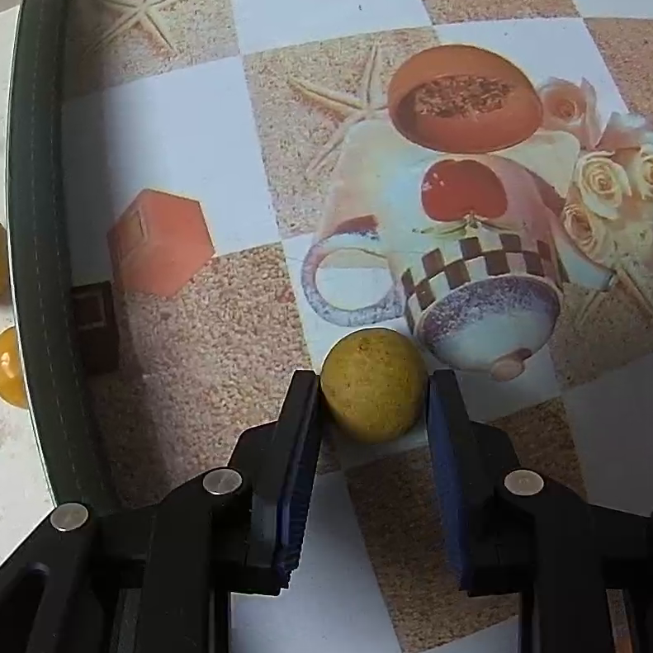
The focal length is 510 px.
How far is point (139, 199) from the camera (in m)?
0.14
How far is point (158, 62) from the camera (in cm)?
14.7
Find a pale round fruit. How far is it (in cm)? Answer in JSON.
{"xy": [371, 377], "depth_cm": 10.6}
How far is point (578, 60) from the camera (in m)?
0.17
